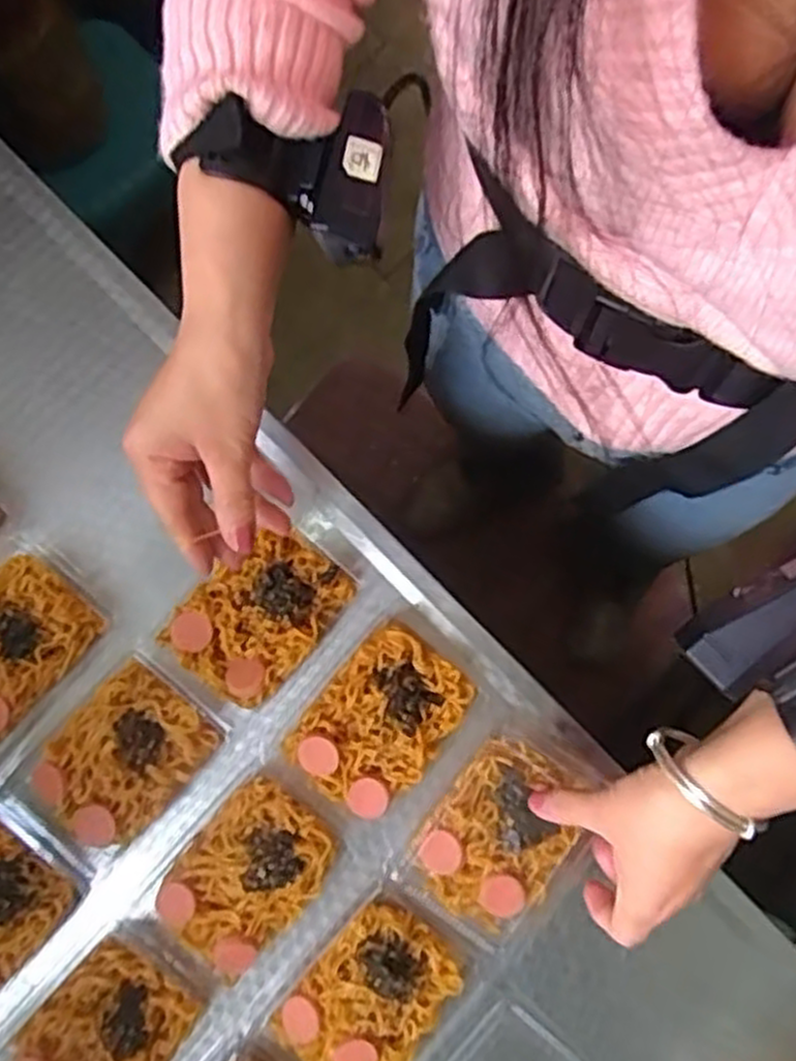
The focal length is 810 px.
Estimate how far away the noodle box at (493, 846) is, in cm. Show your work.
Edges: (556, 762), (447, 912)
Physical size ≈ 10.2 cm
Size in the image = √((556 − 447)² + (912 − 762)²) = 185 px
Distance from the camera = focal length × physical size / size in the image = 810 × 10.2 / 185 = 44.7 cm
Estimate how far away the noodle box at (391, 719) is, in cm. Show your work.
Edges: (435, 650), (322, 792)
Physical size ≈ 10.5 cm
Size in the image = √((435 − 322)² + (792 − 650)²) = 181 px
Distance from the camera = focal length × physical size / size in the image = 810 × 10.5 / 181 = 47.0 cm
